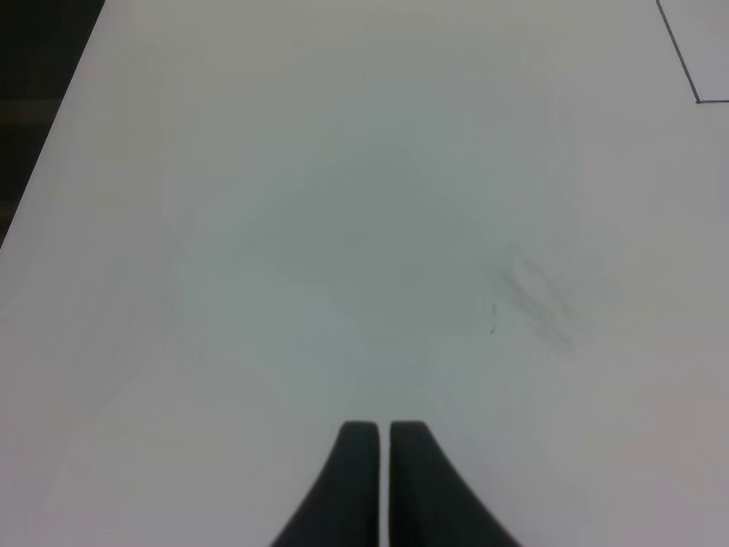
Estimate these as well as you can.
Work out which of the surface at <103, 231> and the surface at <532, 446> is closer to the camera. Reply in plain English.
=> It looks like the surface at <532, 446> is nearer.
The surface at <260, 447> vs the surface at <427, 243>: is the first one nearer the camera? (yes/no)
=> yes
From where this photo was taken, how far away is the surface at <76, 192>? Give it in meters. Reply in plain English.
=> Roughly 0.48 meters from the viewpoint.
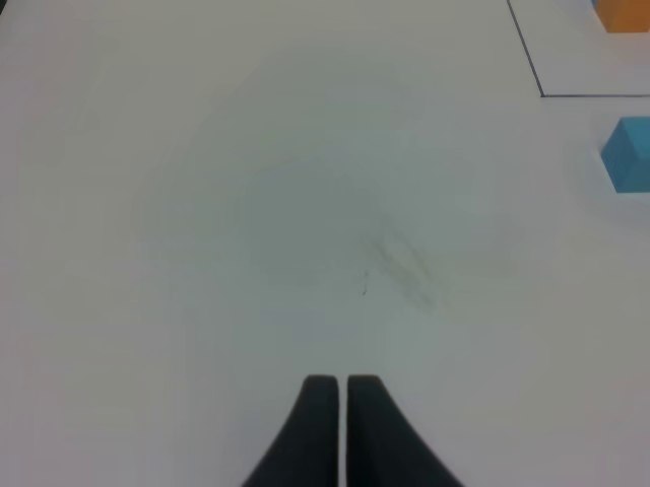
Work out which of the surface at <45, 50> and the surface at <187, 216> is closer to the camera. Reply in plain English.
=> It looks like the surface at <187, 216> is nearer.
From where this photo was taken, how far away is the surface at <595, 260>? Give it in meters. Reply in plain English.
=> Roughly 0.42 meters from the viewpoint.
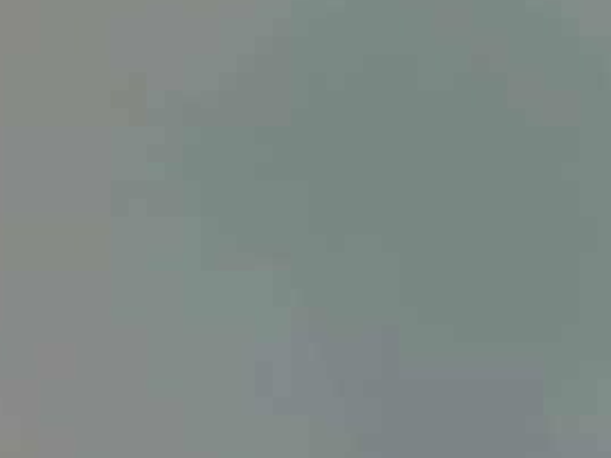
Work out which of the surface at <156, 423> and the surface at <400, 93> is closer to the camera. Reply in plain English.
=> It looks like the surface at <156, 423> is nearer.
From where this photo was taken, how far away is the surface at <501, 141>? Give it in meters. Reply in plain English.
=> Roughly 0.45 meters from the viewpoint.
